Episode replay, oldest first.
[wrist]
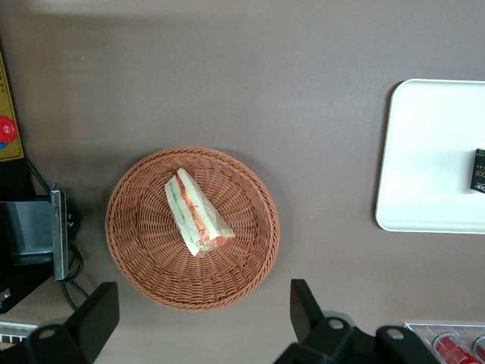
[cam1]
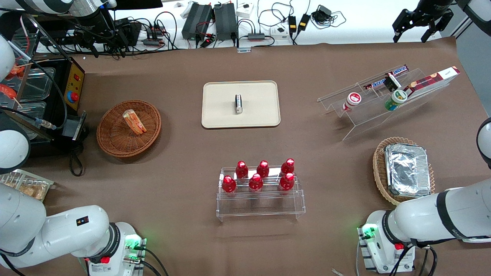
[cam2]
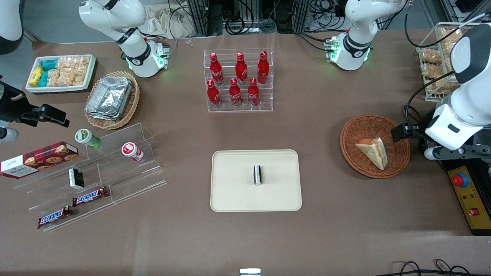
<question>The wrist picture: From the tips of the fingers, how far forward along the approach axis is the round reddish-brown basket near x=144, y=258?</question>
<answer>approximately 362 millimetres</answer>
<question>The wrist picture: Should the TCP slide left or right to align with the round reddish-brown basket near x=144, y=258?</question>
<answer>left</answer>
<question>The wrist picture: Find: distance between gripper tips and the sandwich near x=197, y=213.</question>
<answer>approximately 283 millimetres</answer>
